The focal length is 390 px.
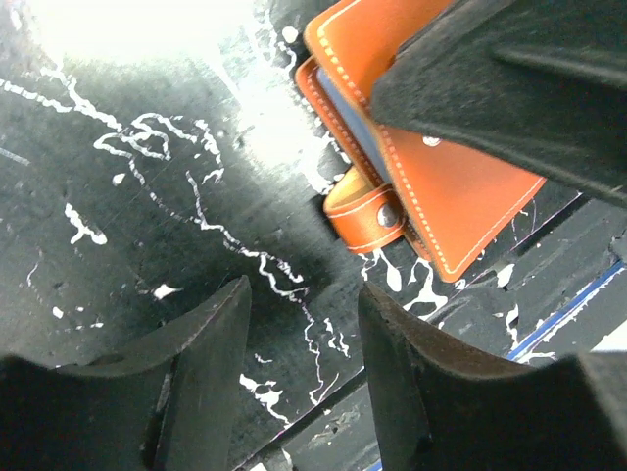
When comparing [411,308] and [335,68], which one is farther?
[411,308]

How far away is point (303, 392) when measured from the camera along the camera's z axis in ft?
0.596

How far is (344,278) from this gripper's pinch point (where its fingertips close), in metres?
0.025

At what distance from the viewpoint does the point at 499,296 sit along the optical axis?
0.212m

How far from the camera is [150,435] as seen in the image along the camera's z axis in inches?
2.45

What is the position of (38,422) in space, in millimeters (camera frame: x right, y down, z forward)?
(-29, 20, 41)

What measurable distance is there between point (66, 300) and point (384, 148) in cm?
11.6

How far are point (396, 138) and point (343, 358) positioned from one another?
10.9 centimetres

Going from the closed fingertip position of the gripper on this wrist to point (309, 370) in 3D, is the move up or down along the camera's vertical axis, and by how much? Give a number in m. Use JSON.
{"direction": "down", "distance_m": 0.042}

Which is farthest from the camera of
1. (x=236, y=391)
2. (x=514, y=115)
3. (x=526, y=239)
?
(x=526, y=239)

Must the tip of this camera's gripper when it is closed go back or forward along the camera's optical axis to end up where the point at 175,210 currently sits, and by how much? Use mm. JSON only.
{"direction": "back", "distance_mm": 19}

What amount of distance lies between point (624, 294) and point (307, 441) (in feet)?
0.767

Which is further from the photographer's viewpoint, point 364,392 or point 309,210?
point 364,392

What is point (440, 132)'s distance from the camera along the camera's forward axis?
101 mm

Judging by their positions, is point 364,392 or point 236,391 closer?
point 236,391

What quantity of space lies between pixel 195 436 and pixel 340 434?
0.462 ft

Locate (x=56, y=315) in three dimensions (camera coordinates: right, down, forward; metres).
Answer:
(-0.084, 0.026, 0.128)

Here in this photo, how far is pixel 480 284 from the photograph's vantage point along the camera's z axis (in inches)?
7.96

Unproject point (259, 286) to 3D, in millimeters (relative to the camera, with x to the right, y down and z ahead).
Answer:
(-19, 19, 153)

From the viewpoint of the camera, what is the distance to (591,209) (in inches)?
8.51

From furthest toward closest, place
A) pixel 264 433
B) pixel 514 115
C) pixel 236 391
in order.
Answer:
pixel 264 433
pixel 236 391
pixel 514 115

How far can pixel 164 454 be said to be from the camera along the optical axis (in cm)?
7.1

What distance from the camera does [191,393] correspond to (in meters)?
0.082

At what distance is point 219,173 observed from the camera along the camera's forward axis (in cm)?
13.1

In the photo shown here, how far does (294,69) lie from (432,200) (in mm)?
64

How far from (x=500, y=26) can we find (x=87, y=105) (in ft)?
0.357

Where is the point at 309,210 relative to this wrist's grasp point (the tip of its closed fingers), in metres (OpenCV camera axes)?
(0.003, -0.030, 0.000)
